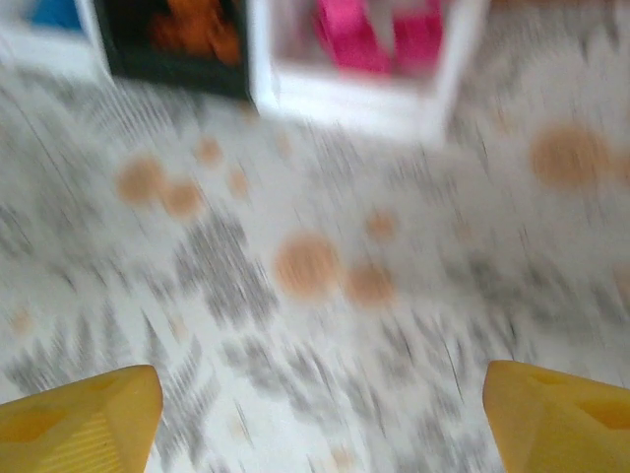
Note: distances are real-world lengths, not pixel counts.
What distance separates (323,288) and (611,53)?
0.781 feet

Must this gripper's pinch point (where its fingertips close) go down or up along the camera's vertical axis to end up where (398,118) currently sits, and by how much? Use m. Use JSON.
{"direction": "up", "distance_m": 0.102}

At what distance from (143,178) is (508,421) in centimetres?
28.0

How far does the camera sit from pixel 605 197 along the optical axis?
0.724 feet

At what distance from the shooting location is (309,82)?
0.23m

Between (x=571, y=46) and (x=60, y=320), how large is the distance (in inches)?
15.53

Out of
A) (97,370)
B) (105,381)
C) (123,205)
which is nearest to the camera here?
(105,381)

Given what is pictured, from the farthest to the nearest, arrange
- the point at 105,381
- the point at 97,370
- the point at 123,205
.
the point at 123,205 > the point at 97,370 > the point at 105,381

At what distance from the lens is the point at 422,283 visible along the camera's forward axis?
0.23 meters

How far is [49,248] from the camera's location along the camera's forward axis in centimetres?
28.6

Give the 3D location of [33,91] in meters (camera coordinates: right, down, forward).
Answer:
(-0.252, -0.129, 0.338)

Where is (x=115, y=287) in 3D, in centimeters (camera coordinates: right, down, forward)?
(-14.1, 3.6, 26.6)

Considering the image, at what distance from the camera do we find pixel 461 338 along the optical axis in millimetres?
215

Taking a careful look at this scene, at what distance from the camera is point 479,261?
0.22 meters

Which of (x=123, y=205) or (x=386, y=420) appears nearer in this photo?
(x=386, y=420)

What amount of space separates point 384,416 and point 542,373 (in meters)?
0.15

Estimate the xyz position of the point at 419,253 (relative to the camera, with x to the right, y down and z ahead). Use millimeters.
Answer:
(62, 11, 232)

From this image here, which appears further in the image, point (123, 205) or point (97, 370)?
point (123, 205)

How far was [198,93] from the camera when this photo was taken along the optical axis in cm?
26.6

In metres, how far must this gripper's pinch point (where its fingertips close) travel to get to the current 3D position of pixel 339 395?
0.14

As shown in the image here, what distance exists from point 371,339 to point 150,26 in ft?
0.93

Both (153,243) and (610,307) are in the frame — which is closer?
(610,307)

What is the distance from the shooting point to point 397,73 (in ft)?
0.86

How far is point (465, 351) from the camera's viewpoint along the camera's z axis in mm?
212

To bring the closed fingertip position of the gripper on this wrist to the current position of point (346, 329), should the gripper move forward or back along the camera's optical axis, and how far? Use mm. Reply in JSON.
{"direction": "forward", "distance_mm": 135}

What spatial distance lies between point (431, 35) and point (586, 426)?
24.1cm

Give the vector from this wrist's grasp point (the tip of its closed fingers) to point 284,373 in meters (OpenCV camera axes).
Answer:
(-0.021, 0.046, 0.134)
